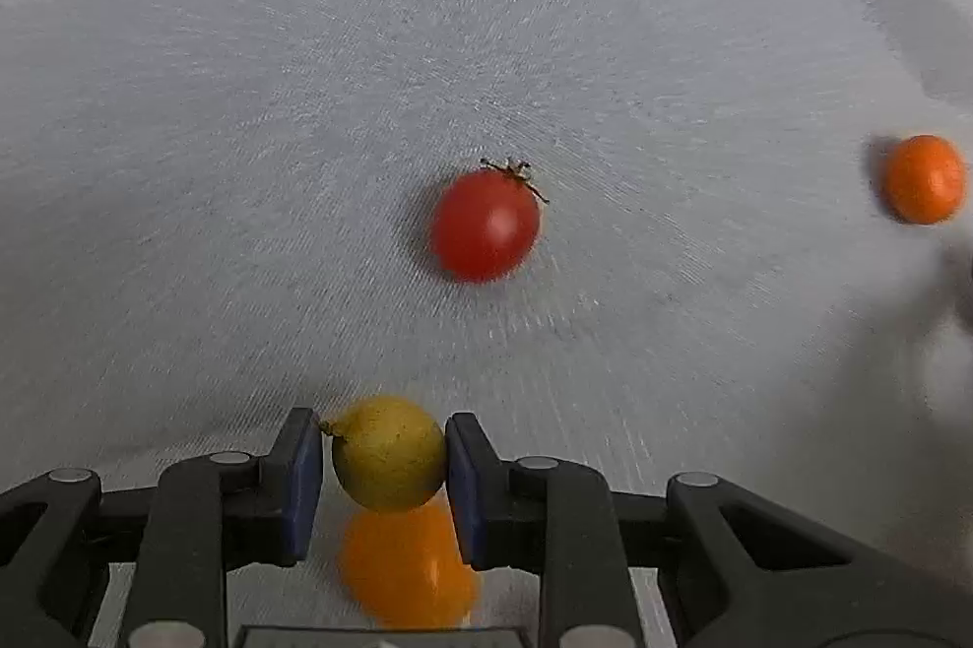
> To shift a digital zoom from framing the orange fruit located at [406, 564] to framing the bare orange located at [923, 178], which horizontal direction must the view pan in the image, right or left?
right
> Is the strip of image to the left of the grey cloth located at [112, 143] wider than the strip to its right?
no
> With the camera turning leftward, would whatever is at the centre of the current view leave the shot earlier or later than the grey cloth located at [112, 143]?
earlier
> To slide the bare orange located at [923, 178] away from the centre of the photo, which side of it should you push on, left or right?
left
